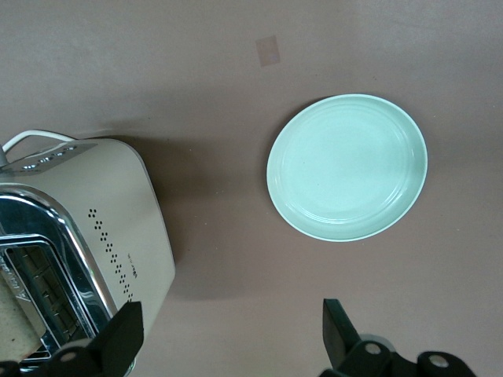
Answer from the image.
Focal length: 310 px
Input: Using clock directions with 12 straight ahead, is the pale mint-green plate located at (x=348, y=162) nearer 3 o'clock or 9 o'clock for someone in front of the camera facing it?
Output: 9 o'clock
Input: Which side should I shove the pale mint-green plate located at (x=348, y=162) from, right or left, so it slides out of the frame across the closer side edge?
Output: left
